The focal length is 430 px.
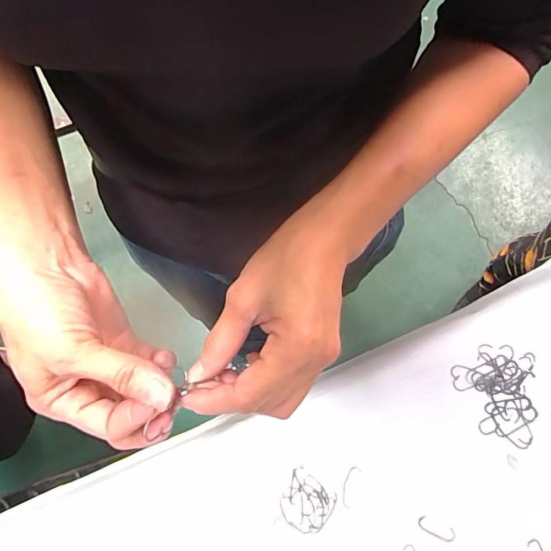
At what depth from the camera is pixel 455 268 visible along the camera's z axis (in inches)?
46.01

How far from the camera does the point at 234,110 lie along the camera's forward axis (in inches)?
10.14

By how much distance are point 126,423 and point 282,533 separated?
0.230 m

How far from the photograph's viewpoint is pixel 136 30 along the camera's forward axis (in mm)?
233

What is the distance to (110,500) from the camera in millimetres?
441

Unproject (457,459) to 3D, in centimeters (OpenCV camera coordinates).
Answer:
(17.0, 17.0, 38.1)

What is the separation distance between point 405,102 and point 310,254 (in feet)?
0.376

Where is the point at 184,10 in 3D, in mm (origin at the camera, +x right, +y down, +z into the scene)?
(-46, -139, 228)

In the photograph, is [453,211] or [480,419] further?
[453,211]

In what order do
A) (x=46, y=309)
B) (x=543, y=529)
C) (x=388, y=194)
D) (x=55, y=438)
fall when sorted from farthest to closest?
(x=55, y=438) > (x=543, y=529) > (x=388, y=194) > (x=46, y=309)

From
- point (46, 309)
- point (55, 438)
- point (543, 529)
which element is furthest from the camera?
point (55, 438)

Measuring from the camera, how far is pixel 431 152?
25.3 centimetres

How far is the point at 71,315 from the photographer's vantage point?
22.9cm

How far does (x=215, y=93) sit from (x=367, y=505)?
36.1 centimetres

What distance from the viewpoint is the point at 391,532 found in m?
0.377

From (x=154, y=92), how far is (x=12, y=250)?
11.4cm

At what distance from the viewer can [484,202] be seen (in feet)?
3.884

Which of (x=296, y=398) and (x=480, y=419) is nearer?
(x=296, y=398)

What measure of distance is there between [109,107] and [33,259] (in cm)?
9.8

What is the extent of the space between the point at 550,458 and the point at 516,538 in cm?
7.7

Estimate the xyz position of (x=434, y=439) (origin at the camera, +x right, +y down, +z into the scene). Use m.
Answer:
(0.150, 0.153, 0.386)

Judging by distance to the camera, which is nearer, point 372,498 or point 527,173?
point 372,498

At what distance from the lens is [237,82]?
24.6 cm
